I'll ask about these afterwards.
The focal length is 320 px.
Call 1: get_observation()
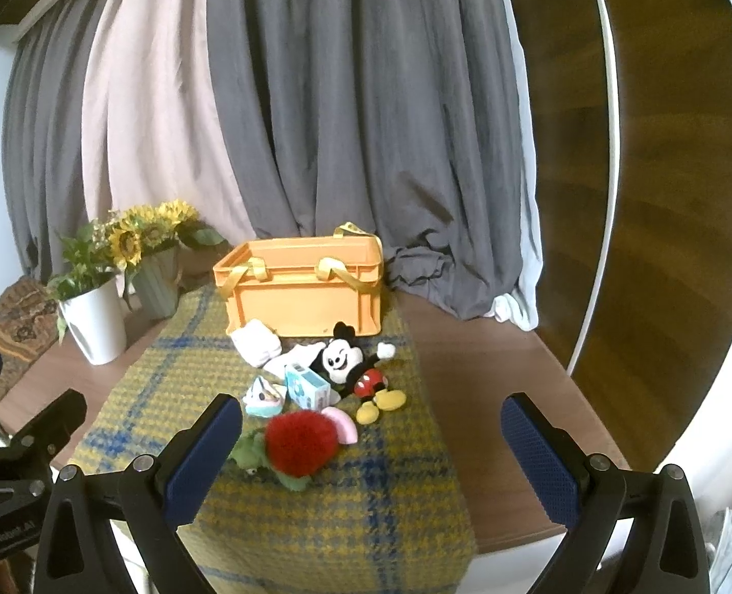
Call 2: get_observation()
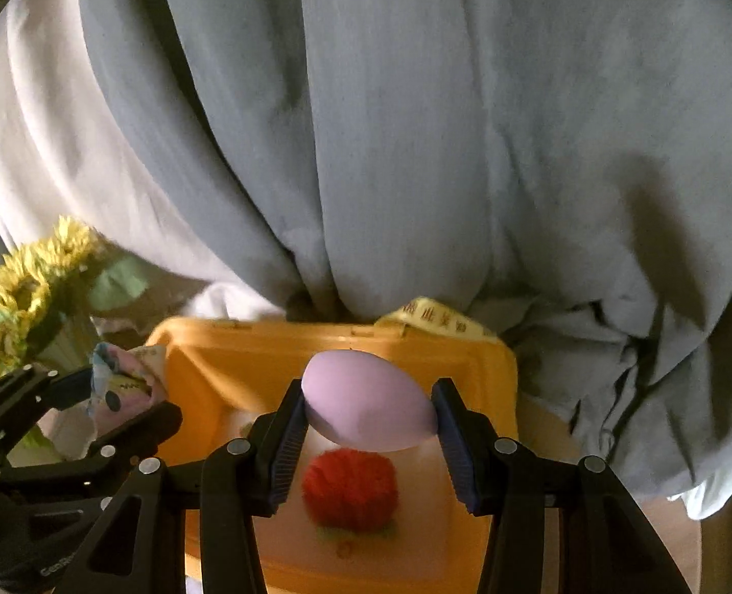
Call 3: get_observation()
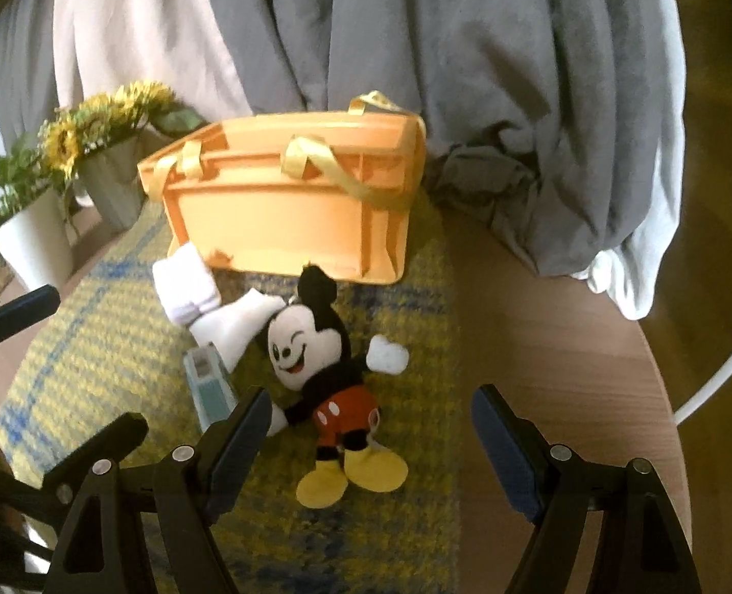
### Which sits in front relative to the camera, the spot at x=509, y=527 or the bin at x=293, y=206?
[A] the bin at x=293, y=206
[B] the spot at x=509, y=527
B

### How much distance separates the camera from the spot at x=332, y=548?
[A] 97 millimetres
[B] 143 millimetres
B

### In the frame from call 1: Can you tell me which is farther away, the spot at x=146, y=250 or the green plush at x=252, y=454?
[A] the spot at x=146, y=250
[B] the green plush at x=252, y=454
A

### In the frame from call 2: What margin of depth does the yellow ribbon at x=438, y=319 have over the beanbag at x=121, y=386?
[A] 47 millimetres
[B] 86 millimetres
B

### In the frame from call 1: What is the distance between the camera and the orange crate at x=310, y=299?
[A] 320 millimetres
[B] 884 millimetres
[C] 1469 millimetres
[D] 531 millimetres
D

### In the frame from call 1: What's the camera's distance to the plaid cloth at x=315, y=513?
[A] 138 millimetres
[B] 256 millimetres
B

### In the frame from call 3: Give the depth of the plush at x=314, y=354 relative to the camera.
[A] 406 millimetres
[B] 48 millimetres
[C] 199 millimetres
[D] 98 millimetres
C

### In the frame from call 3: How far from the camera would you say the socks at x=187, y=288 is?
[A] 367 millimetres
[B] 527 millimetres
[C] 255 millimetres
C

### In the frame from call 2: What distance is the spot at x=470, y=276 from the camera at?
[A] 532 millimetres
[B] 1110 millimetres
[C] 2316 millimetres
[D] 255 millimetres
D

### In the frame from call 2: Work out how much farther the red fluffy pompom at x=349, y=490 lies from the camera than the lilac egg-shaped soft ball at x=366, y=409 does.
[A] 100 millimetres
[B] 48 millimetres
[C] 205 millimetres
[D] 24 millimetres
A

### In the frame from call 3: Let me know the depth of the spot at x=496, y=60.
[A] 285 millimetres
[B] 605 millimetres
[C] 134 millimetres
A

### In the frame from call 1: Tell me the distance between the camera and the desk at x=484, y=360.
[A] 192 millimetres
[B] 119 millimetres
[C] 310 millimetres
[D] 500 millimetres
D

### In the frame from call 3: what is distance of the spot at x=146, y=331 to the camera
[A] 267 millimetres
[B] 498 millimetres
A

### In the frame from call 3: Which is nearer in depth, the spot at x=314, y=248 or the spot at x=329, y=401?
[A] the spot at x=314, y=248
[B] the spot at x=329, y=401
B

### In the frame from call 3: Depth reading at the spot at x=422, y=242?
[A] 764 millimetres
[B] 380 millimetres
B

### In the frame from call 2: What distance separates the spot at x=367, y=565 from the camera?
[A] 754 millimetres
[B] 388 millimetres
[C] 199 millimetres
C

